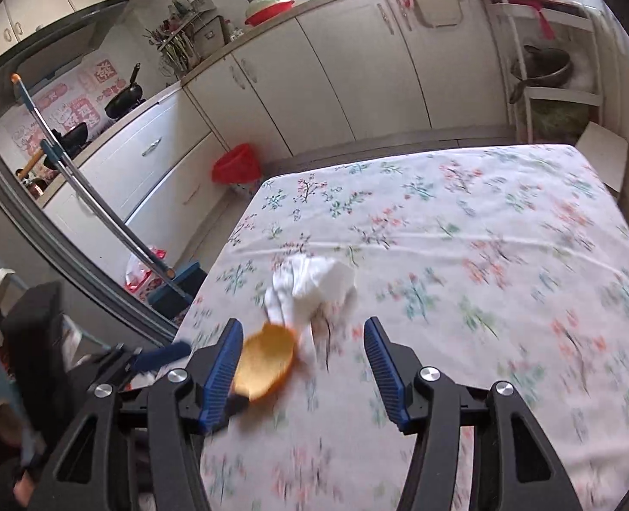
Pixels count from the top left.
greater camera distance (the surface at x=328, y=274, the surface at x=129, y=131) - the surface at x=129, y=131
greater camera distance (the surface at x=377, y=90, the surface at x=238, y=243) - the surface at x=377, y=90
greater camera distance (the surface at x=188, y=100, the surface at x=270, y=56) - the surface at x=188, y=100
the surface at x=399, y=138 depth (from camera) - 1.112 m
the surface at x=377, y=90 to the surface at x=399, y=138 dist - 0.257 m
